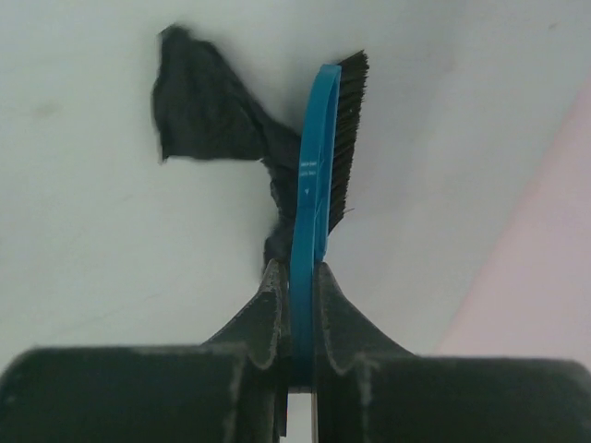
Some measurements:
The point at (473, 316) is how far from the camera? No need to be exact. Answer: About 0.47 m.
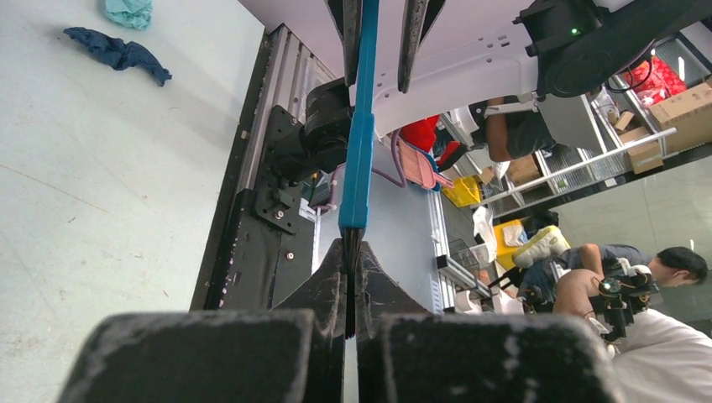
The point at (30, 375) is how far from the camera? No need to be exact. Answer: About 0.24 m.
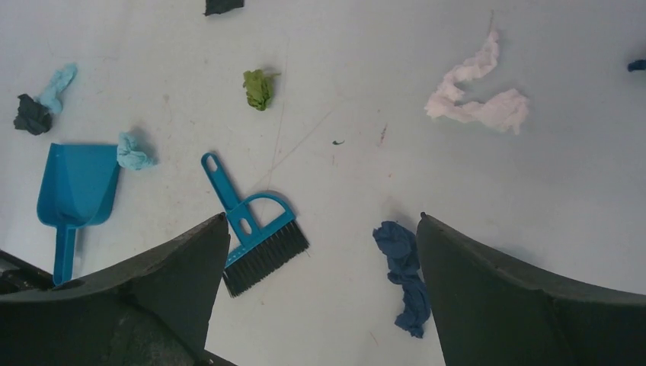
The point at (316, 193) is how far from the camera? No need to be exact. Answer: About 0.34 m.
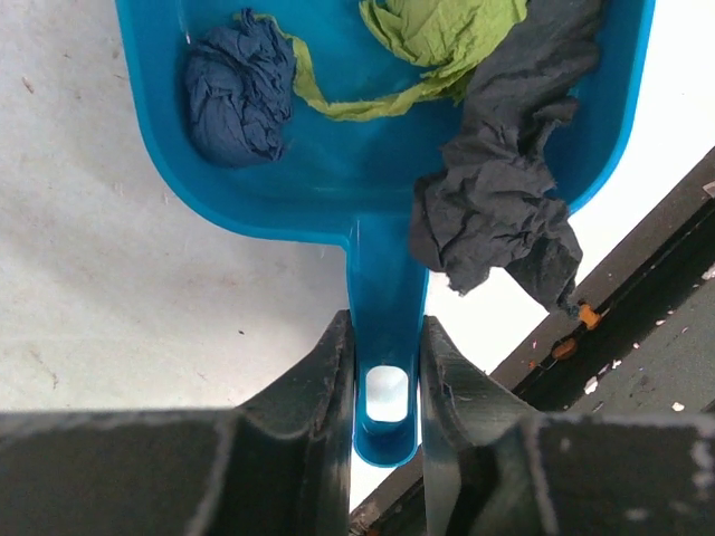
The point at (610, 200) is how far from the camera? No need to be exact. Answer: About 0.14 m.
